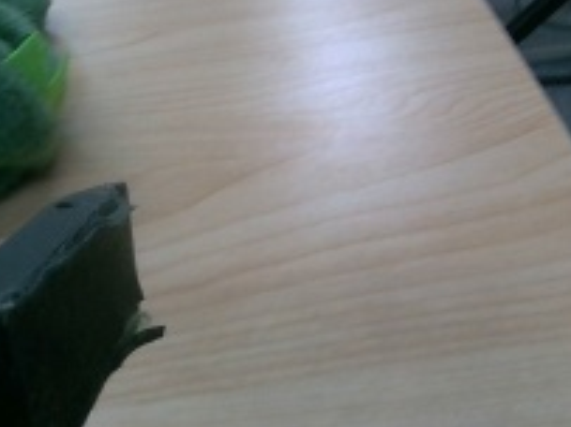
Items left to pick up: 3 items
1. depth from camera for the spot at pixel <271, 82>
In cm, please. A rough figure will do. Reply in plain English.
The camera is separated from the spot at pixel <271, 82> by 24 cm.
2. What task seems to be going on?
Unclear, perhaps approaching a green item
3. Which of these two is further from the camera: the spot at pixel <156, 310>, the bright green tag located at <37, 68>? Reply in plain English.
Of the spot at pixel <156, 310> and the bright green tag located at <37, 68>, the more remote from the camera is the bright green tag located at <37, 68>.
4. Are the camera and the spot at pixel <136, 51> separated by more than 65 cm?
no
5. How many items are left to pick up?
There are 3 items left to pick up.
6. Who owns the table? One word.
Unknown
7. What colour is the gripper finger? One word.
Black
